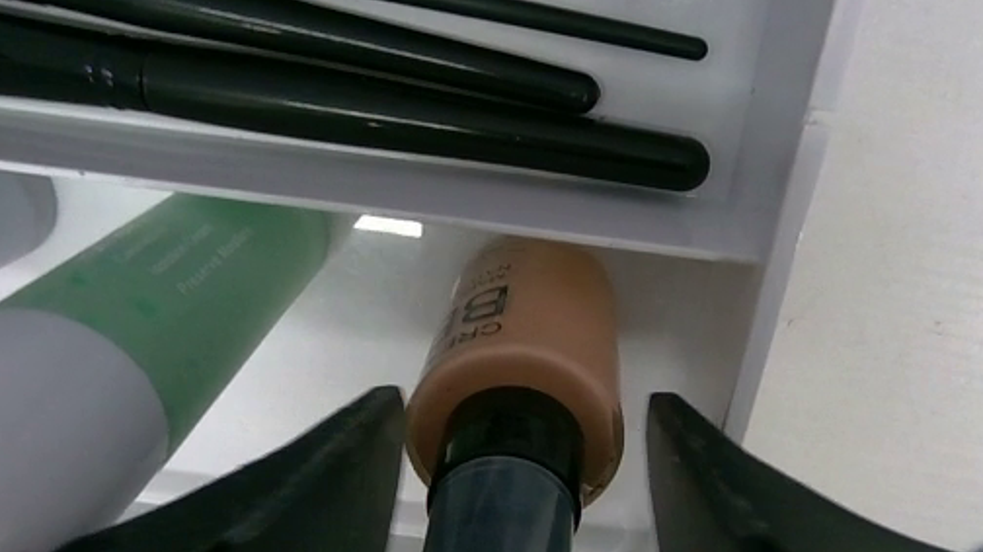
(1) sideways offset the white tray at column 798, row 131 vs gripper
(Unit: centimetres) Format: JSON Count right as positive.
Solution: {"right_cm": 4.4}
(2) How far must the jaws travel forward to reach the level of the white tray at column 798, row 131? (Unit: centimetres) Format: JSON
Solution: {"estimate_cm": 1.7}
